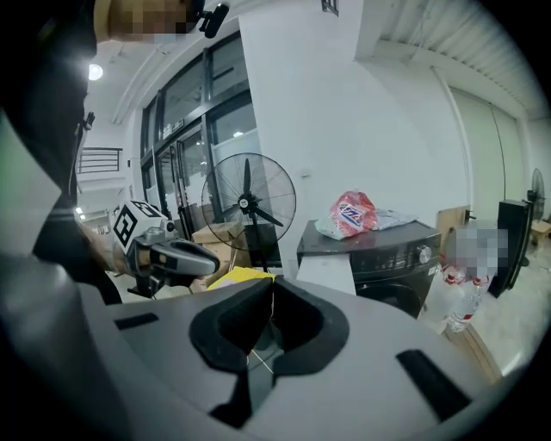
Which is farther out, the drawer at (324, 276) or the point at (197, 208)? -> The point at (197, 208).
